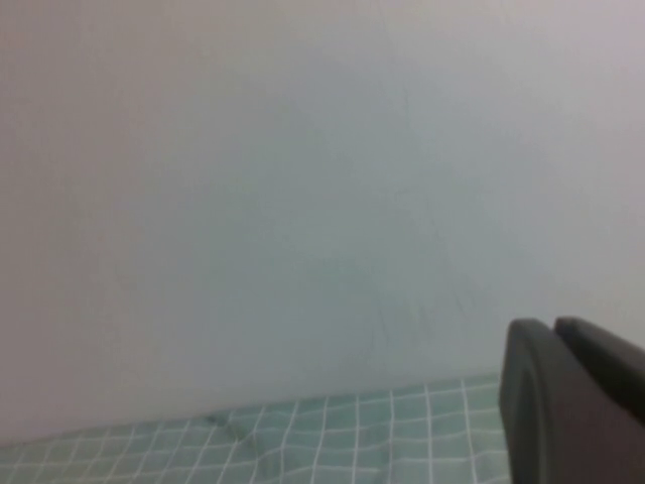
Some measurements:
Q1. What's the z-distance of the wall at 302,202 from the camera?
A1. ~72.2 cm

